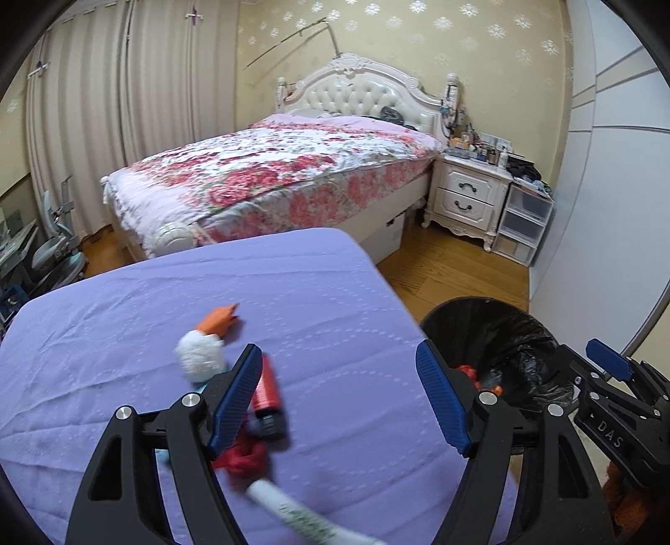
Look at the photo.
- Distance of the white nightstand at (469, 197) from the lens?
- 145.7 cm
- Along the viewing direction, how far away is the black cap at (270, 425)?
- 15.3 cm
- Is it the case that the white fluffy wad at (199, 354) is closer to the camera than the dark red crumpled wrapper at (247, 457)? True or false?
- false
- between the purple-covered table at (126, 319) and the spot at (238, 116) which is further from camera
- the spot at (238, 116)
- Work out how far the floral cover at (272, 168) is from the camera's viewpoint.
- 68.1 cm
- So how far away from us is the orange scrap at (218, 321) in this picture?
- 22.1 cm
